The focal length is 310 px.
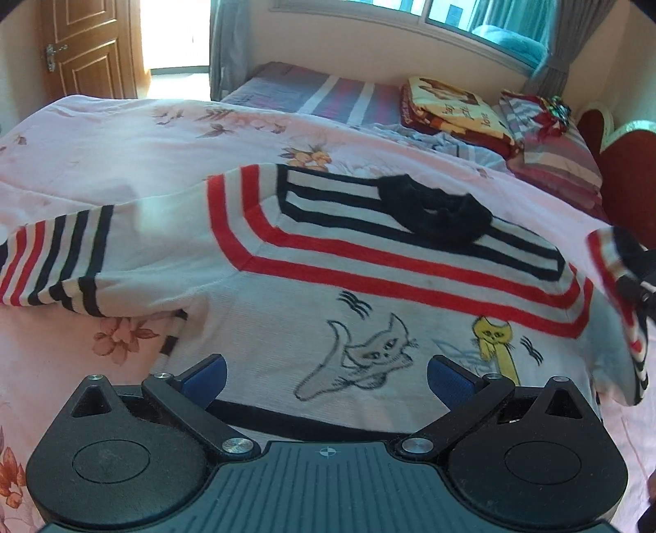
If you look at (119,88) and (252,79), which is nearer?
(252,79)

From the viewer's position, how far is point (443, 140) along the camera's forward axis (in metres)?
0.915

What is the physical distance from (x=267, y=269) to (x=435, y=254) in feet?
0.568

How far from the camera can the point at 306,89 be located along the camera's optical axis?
126.9 centimetres

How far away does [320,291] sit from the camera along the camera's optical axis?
26.2 centimetres

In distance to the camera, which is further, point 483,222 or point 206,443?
point 483,222

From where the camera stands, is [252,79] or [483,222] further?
[252,79]

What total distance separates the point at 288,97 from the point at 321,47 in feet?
1.932

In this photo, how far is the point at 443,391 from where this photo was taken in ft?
0.400

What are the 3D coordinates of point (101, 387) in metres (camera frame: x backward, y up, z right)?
(-0.074, -0.033, -0.074)

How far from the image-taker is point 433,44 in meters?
1.256

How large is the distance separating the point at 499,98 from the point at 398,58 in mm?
648

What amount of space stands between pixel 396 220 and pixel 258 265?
0.163 metres

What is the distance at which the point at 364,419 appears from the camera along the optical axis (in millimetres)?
205

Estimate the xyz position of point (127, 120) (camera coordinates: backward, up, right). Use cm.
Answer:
(-41.6, 30.4, -37.3)

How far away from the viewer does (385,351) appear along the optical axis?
23.9 centimetres

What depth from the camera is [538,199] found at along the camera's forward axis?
0.434 metres

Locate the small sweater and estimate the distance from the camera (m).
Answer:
[369,295], 0.268 m

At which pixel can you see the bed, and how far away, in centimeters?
[103,144], 37.1 centimeters
